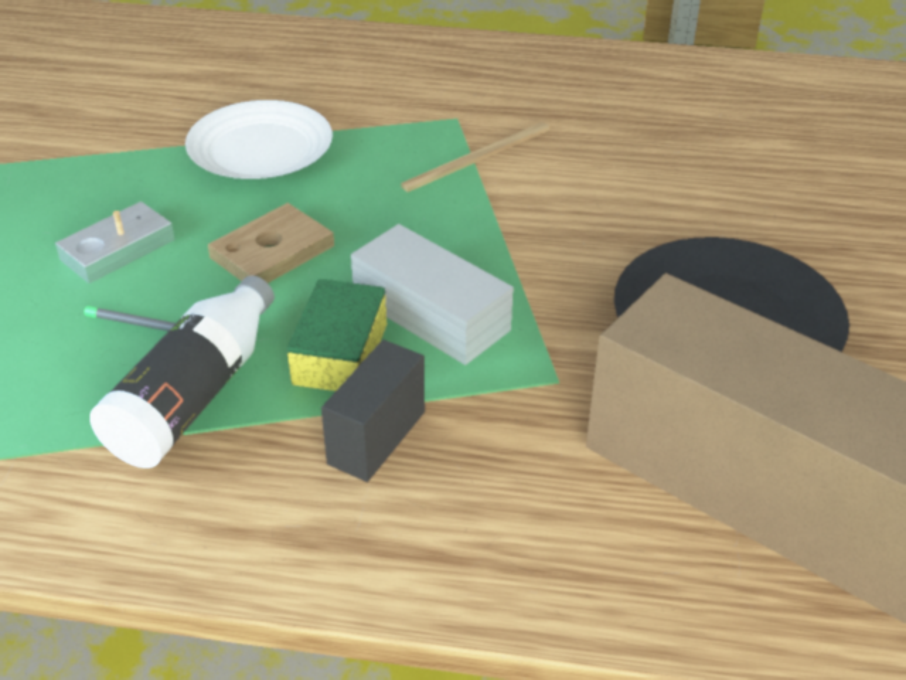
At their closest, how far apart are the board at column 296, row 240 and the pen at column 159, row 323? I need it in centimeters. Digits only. 7
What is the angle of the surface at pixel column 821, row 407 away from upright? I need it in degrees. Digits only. 90
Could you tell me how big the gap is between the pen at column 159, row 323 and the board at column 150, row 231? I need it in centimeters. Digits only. 4
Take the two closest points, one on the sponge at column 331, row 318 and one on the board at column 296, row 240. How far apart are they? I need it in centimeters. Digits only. 7
